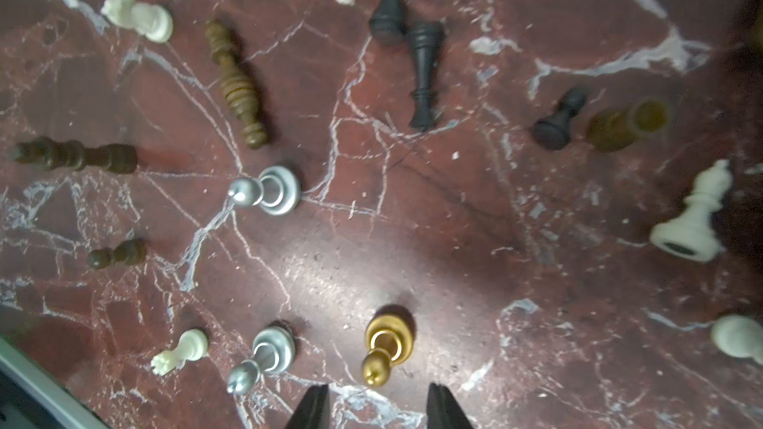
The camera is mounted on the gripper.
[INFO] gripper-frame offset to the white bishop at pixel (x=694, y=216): right by 0.125 meters; up by 0.034 meters; forward by 0.051 meters
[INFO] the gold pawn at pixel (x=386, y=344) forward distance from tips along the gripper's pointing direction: 0.052 meters
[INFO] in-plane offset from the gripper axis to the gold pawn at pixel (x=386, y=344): right by 0.004 meters; down by 0.033 meters
